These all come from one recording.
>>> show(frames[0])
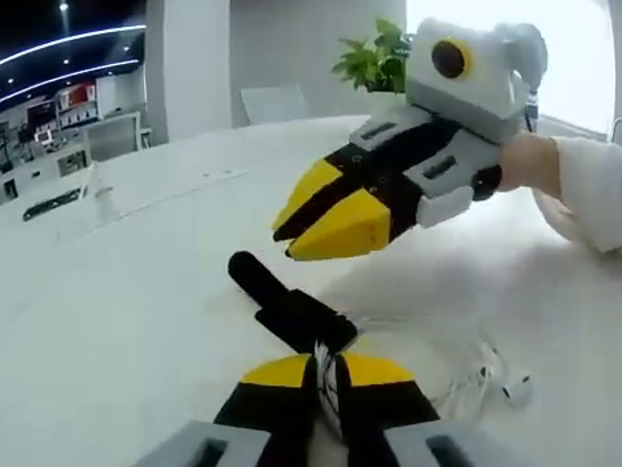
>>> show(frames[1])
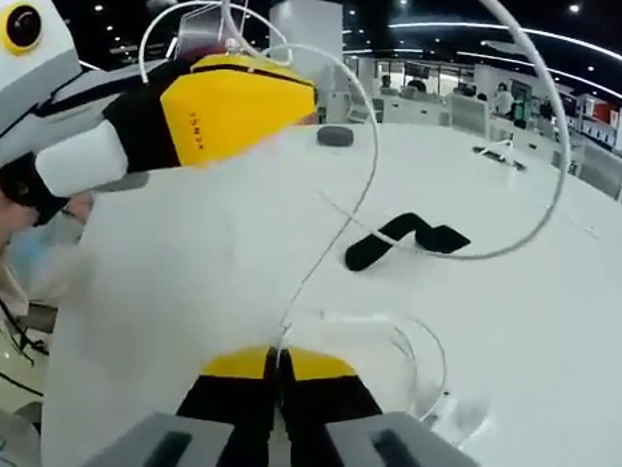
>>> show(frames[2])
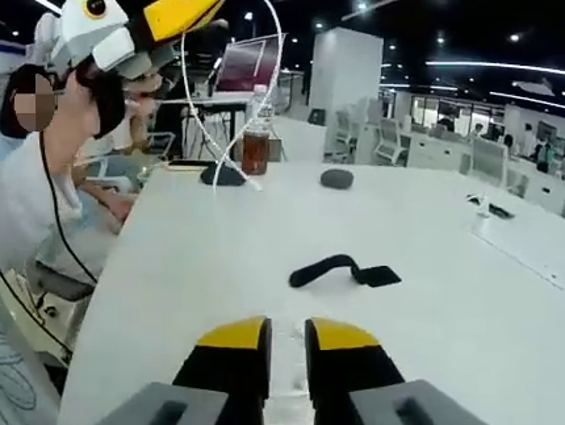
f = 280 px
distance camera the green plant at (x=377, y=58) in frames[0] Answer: 0.657 m
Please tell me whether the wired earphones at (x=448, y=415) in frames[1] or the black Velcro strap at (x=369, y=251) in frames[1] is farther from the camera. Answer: the black Velcro strap
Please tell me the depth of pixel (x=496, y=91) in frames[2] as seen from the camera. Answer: 4.079 m
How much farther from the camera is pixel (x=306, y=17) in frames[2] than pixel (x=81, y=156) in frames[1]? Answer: 4.143 m
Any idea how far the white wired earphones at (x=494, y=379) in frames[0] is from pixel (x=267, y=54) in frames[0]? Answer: 3.447 m
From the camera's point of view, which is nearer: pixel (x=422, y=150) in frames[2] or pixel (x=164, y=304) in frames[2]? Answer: pixel (x=164, y=304) in frames[2]
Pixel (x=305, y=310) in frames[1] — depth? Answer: 0.156 m
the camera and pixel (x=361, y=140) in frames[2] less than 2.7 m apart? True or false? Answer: false
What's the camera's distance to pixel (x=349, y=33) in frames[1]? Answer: 4.541 m
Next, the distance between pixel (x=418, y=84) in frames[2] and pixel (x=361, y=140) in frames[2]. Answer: 2.481 m
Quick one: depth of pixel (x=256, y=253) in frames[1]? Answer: 0.202 m
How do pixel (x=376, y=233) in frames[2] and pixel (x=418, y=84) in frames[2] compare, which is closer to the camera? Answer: pixel (x=376, y=233) in frames[2]
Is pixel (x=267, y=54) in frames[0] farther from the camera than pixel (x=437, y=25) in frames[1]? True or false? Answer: false
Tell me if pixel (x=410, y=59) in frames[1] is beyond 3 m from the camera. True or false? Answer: true
